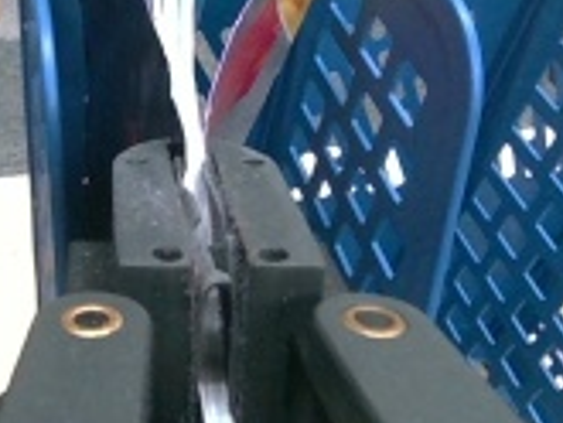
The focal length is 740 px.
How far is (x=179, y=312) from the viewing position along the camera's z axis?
0.270ft

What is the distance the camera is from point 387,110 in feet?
0.616

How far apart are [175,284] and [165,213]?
1.3 centimetres

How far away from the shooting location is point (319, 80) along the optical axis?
0.221 m

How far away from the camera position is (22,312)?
39.5cm

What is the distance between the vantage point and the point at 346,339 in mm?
73

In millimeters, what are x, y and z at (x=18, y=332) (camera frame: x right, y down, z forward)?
(-142, 67, 387)

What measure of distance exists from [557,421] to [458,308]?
0.059 meters

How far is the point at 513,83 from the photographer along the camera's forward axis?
274 mm

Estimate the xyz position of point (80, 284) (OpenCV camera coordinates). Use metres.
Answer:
(-0.023, 0.009, 0.083)

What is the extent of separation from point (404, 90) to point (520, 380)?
0.501 ft

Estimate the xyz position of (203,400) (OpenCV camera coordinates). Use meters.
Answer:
(-0.009, 0.021, 0.086)

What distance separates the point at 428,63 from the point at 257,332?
0.105 meters

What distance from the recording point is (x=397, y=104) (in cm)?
18.5

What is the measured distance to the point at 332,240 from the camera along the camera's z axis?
22.4 cm

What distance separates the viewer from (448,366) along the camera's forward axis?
0.234ft

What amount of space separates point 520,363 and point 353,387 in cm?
24.4
